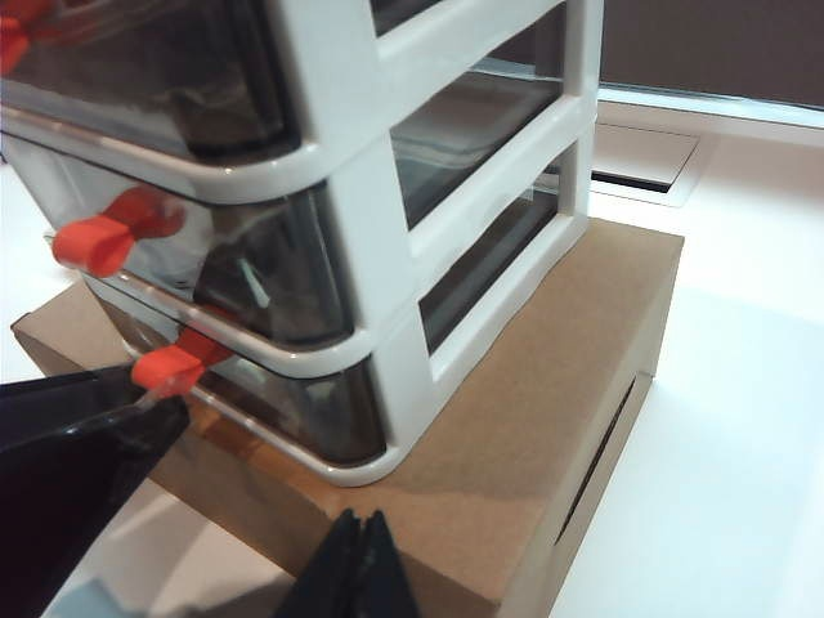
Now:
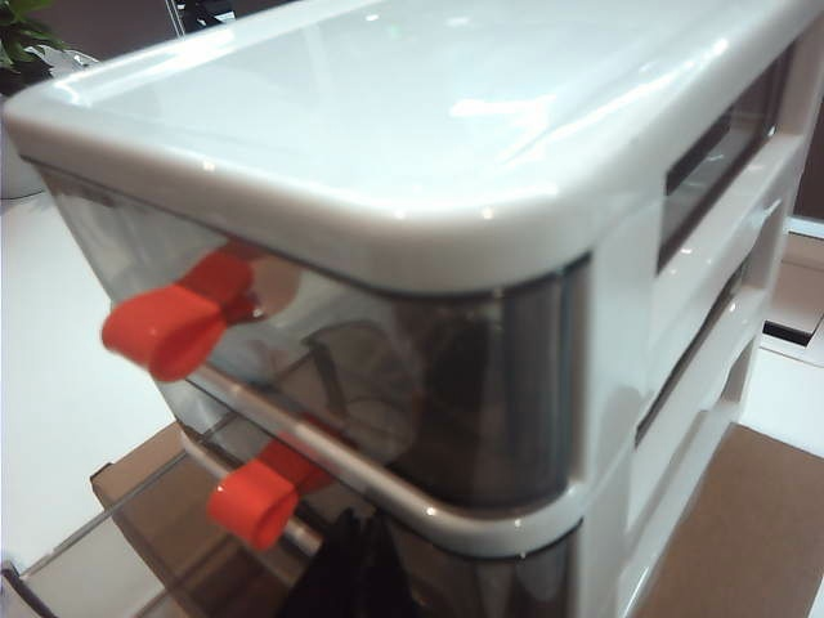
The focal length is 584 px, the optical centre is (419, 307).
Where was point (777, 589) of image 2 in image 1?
[613, 315]
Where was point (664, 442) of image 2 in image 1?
[502, 166]
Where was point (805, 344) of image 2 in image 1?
[665, 191]
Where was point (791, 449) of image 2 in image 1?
[629, 227]
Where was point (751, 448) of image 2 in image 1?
[597, 230]
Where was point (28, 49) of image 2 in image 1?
out of view
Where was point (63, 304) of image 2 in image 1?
out of view
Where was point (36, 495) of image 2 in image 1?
out of view
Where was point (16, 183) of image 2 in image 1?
out of view
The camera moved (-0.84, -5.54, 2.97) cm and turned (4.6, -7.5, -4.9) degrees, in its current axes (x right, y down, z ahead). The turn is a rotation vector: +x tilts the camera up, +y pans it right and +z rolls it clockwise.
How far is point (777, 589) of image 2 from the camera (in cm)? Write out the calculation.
In image 1: (613, 315)
Lens distortion: small
Corrected for the turn = (613, 315) rotated by (-4.6, 7.5, 4.9) degrees = (700, 385)
Parallax in y = 385 - 589 = -204 px
Pixels from centre = 385 - 307 = 78 px
Depth = (focal length * move down - pixels from centre * move ahead) / parallax = (584 * (-5.54) - 78 * 2.97) / (-204) = (-3235.36 - 231.66) / (-204) = -3467.02 / (-204) = 17.0 cm
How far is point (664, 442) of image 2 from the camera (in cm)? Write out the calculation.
In image 1: (502, 166)
Lens distortion: small
Corrected for the turn = (502, 166) rotated by (-4.6, 7.5, 4.9) degrees = (590, 222)
Parallax in y = 222 - 442 = -220 px
Pixels from centre = 222 - 307 = -85 px
Depth = (focal length * move down - pixels from centre * move ahead) / parallax = (584 * (-5.54) - (-85) * 2.97) / (-220) = (-3235.36 - (-252.45)) / (-220) = -2982.91 / (-220) = 13.6 cm
